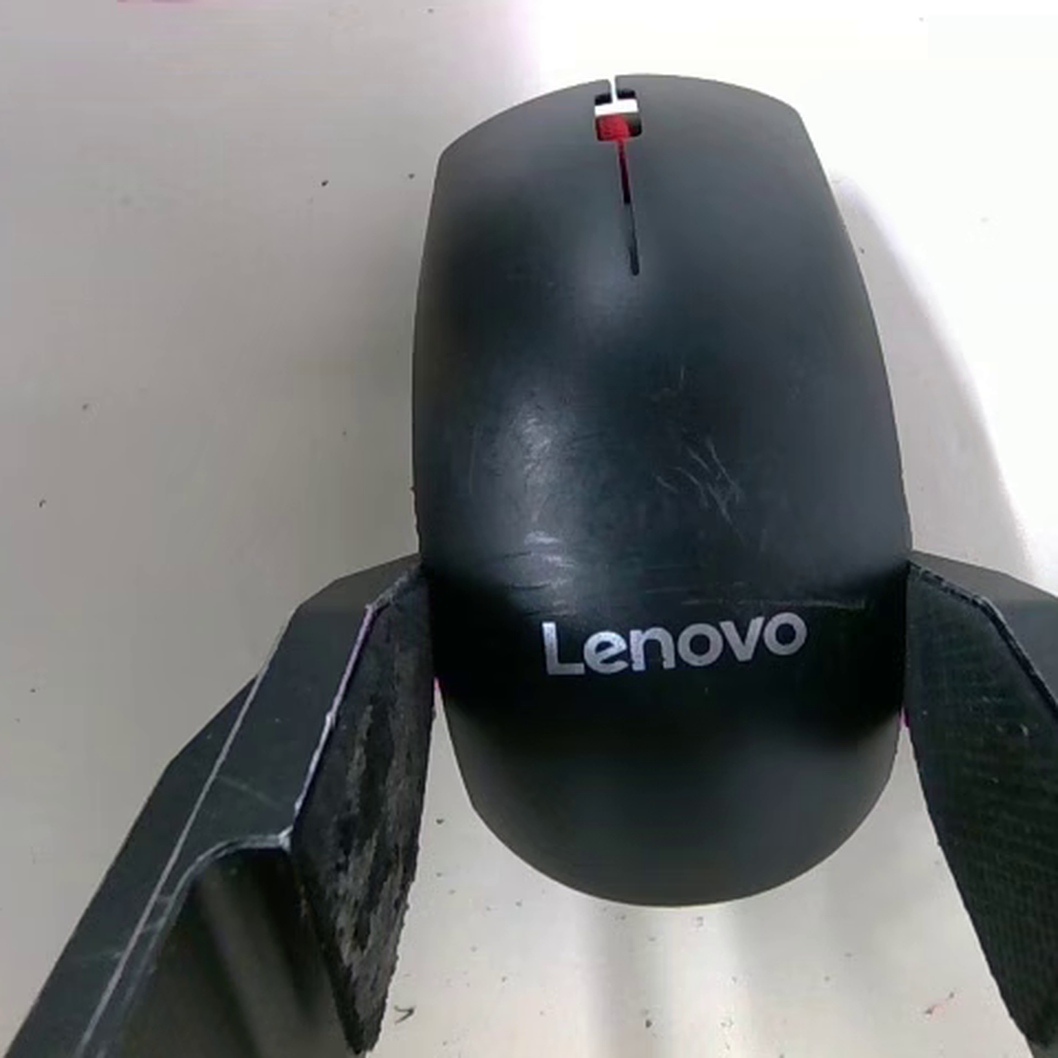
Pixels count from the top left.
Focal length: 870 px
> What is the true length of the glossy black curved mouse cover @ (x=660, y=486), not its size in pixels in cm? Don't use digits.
ten centimetres
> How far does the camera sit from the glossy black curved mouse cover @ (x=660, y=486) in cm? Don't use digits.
nine centimetres
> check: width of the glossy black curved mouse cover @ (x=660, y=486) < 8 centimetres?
yes
